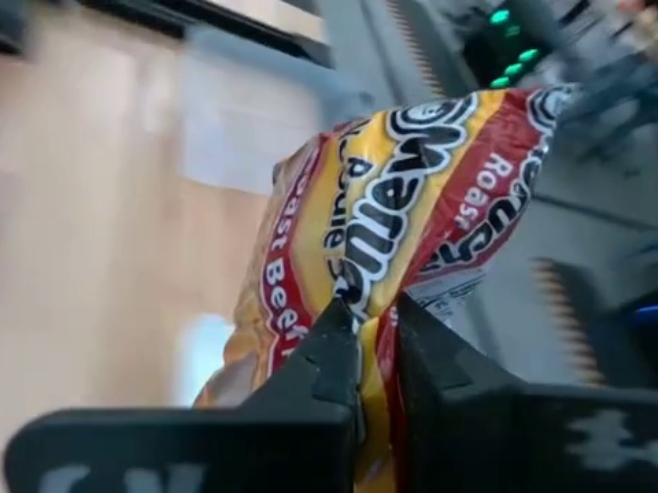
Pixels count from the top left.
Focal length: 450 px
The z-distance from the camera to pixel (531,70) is 2721 millimeters.
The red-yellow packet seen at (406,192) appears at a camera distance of 102 millimeters.
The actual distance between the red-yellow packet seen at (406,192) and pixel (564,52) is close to 2960 millimeters.
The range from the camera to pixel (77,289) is 315 millimeters.
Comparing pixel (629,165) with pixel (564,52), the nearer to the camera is pixel (564,52).
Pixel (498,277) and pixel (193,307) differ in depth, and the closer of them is pixel (193,307).
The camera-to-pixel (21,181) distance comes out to 334 millimeters.
